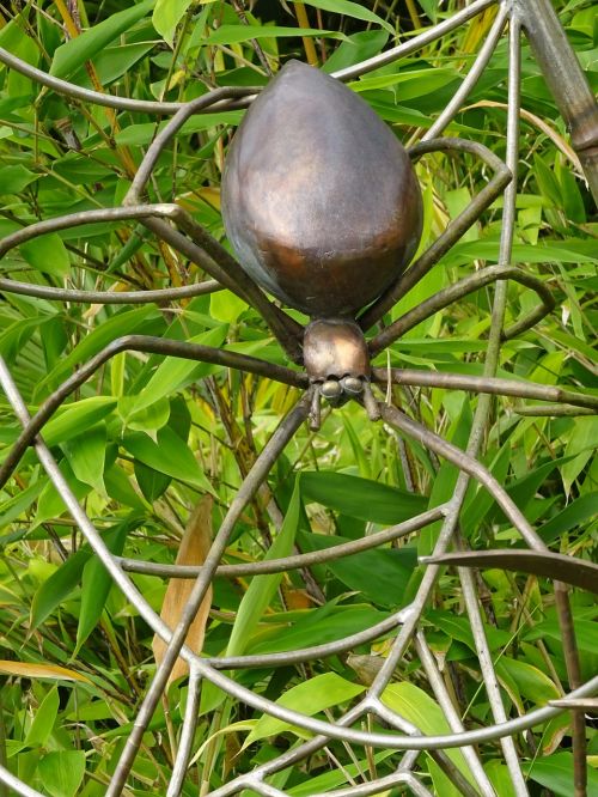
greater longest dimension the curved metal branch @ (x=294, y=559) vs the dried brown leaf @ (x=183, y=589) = The curved metal branch
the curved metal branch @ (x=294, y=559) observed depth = 4.7 ft
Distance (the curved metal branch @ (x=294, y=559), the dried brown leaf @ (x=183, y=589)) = 1.5 ft
